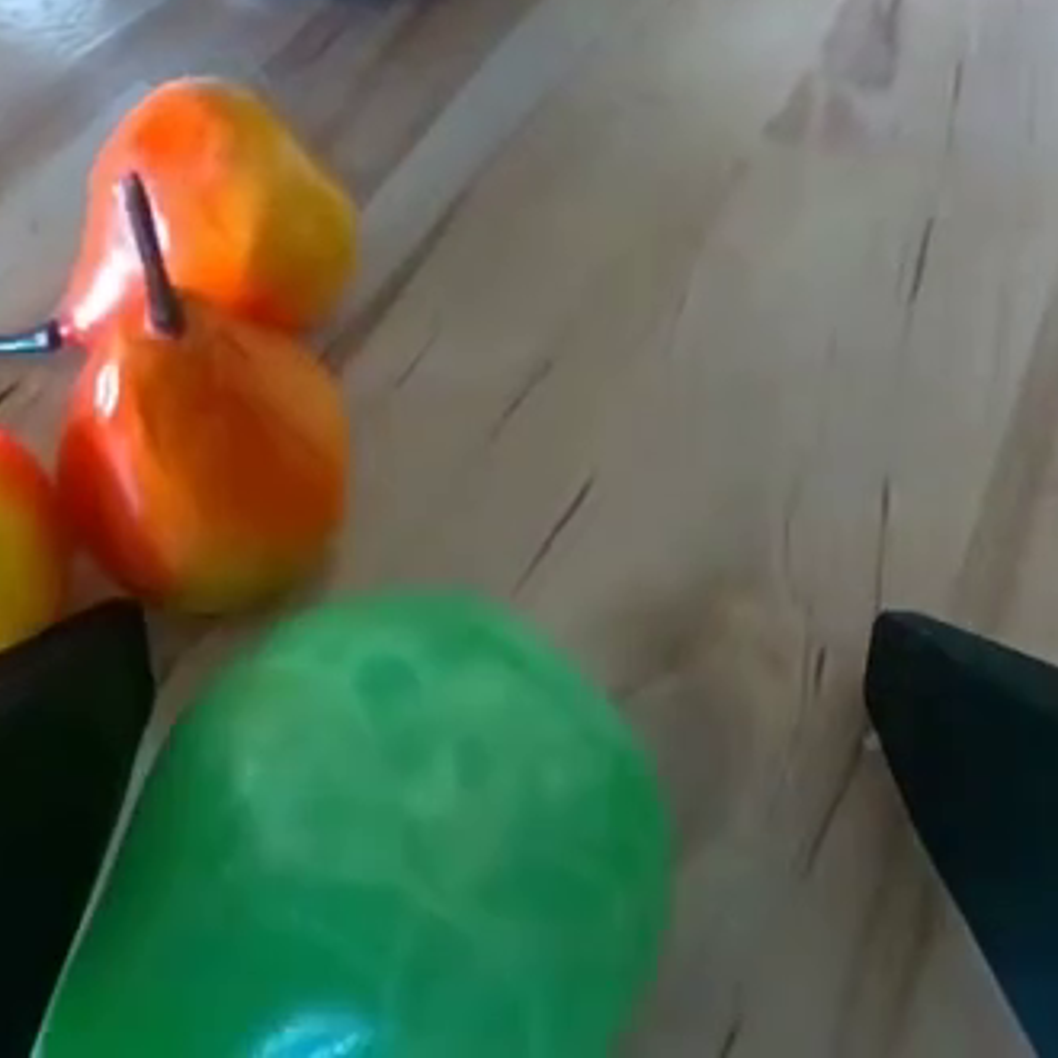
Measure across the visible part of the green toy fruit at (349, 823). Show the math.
Real span ≈ 4.7 cm
Edges: (126, 823), (668, 823)
Apparent span = 668 - 126 = 542 px
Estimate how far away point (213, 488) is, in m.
0.10
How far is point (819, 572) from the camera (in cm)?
11.4
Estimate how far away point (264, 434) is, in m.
0.10
